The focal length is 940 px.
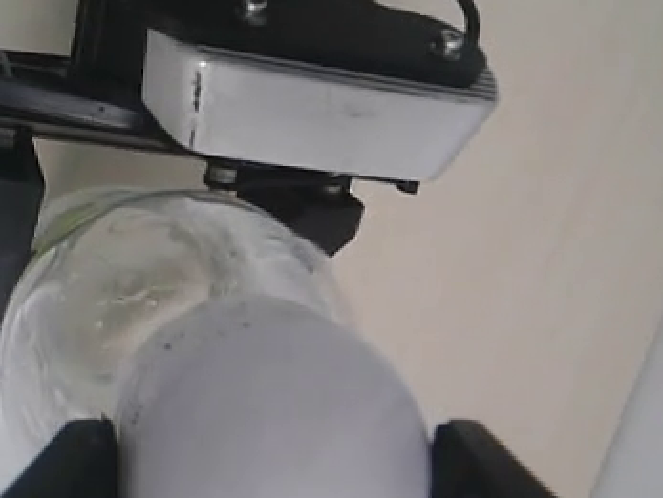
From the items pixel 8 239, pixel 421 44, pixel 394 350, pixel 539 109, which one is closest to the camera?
pixel 421 44

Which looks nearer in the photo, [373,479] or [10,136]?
[373,479]

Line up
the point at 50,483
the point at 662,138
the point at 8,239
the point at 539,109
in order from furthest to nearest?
the point at 662,138 → the point at 539,109 → the point at 8,239 → the point at 50,483

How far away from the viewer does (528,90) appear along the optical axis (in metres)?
0.49

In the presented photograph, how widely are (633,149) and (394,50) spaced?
387 mm

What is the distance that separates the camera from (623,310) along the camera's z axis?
0.54 m

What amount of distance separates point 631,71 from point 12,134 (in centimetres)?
40.1

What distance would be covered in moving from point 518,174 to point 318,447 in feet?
1.30

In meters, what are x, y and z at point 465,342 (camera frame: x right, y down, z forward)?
(0.064, 0.045, 0.462)

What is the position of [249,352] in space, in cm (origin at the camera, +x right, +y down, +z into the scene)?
(-1.0, 1.2, 11.0)

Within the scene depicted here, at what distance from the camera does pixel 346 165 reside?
19.9 centimetres

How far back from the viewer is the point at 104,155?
33.7 centimetres

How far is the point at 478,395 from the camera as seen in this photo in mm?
468

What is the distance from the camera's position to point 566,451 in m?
0.51

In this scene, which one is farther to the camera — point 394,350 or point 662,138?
point 662,138

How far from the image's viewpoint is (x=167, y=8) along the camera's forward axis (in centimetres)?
17.8

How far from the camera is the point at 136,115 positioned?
0.778 ft

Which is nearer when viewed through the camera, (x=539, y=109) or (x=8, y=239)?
(x=8, y=239)

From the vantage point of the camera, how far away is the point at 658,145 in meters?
0.56

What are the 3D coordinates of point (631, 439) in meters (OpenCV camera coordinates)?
(0.160, 0.102, 0.524)

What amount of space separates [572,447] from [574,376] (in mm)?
37

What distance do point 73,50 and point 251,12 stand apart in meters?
0.08

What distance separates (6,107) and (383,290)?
0.746 feet
